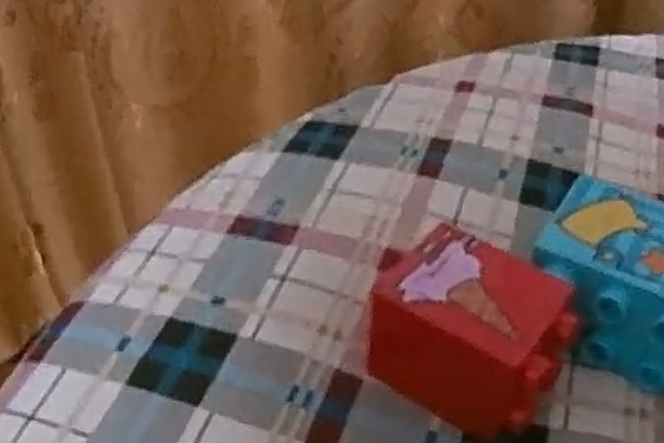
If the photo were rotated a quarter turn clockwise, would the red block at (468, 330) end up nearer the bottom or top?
bottom

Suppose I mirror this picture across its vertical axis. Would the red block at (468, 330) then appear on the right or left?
left

